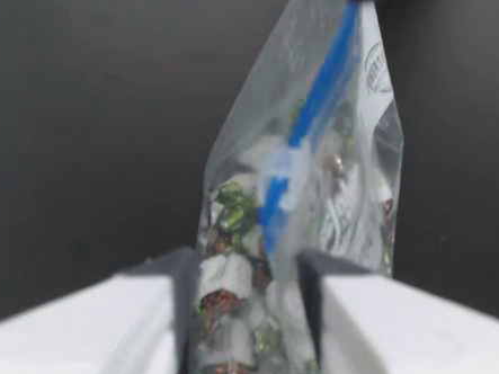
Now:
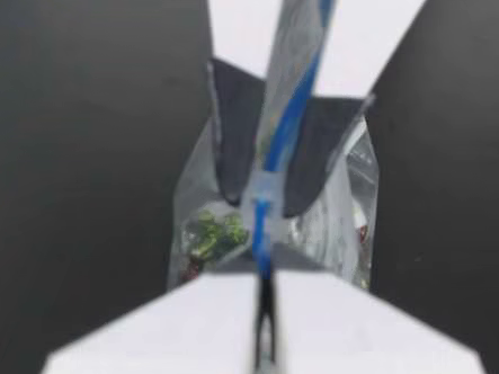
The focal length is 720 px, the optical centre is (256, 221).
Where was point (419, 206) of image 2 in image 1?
[445, 183]
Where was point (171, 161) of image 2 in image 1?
[194, 137]
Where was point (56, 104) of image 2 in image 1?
[78, 78]
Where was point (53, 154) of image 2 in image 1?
[76, 129]
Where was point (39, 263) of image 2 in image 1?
[64, 238]
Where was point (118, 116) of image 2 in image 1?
[140, 91]
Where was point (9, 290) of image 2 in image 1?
[34, 265]
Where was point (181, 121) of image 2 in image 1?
[204, 96]
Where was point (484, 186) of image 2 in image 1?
out of view
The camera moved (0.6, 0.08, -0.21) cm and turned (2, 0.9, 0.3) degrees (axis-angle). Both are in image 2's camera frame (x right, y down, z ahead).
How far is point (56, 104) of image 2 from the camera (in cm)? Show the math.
Match in image 1: (78, 78)
Lens distortion: small
With the camera's turn undone = (78, 78) rotated by (-2, -0.9, -0.3) degrees = (66, 104)
Disparity in x = 66 - 56 = 10 px
Pixels from centre = 66 - 256 = -190 px
Depth = (focal length * move right - pixels from centre * move ahead) / disparity = (720 * 0.6 - (-190) * (-0.21)) / 10 = (432 - 39.9) / 10 = 392.1 / 10 = 39.2 cm
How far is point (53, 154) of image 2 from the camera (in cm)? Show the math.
Match in image 1: (76, 129)
Lens distortion: small
With the camera's turn undone = (76, 129) rotated by (-2, -0.9, -0.3) degrees = (64, 155)
Disparity in x = 64 - 53 = 11 px
Pixels from centre = 64 - 256 = -192 px
Depth = (focal length * move right - pixels from centre * move ahead) / disparity = (720 * 0.6 - (-192) * (-0.21)) / 11 = (432 - 40.32) / 11 = 391.68 / 11 = 35.6 cm
